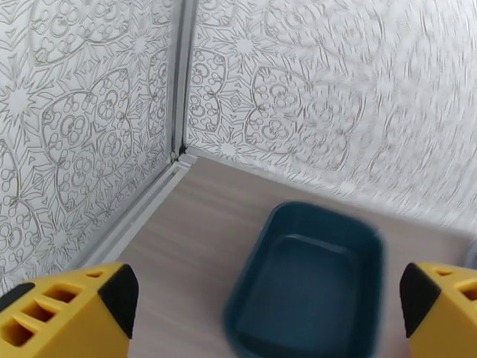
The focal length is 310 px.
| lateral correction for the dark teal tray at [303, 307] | Right |
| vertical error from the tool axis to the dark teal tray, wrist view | Down 26.2 centimetres |
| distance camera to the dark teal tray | 34.6 centimetres |
